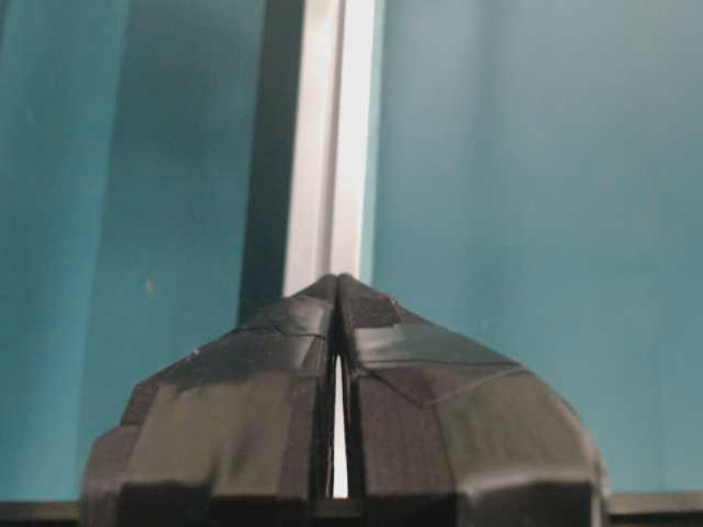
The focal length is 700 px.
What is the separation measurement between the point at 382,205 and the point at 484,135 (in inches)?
2.55

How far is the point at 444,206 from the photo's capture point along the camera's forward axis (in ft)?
1.149

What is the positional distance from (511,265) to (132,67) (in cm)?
21.3

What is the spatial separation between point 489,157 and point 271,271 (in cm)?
12.4

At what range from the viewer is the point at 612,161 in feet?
1.169

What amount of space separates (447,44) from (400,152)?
0.064m

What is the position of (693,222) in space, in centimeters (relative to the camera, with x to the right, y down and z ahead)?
(17.9, -1.9, 35.0)

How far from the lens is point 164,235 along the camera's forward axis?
0.338 meters

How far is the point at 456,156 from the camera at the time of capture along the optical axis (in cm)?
35.4

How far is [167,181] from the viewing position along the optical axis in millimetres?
342

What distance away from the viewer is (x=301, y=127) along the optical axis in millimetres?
337

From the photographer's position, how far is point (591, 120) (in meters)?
0.360

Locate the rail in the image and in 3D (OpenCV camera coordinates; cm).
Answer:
[331,164], at (-0.3, -4.4, 32.1)

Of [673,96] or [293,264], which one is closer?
[293,264]

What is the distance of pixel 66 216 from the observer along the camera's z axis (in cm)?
33.2

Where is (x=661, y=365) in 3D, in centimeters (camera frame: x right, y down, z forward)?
(15.7, 5.2, 33.9)
